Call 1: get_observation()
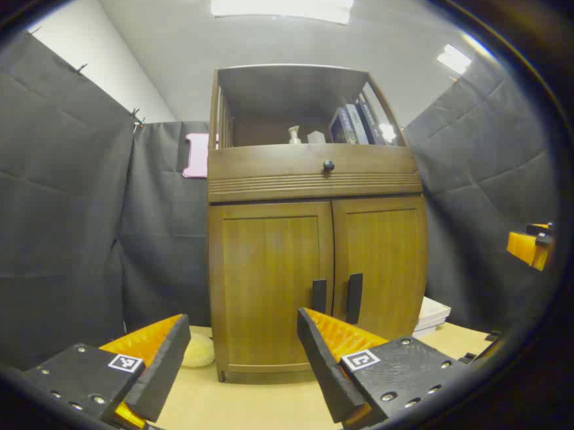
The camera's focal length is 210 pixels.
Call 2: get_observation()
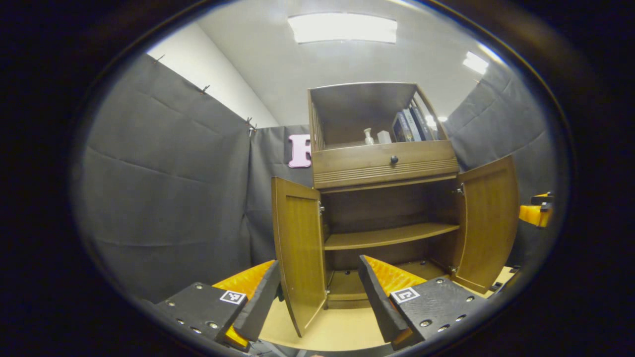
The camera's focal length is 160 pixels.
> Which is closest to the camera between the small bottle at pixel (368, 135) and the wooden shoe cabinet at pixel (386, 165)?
wooden shoe cabinet
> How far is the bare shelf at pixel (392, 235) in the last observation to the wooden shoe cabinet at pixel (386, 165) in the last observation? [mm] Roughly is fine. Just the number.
330
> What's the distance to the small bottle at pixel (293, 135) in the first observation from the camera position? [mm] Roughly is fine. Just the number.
853
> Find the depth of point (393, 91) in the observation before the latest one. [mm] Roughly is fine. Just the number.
1742
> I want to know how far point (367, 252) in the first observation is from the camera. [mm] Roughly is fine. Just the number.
520
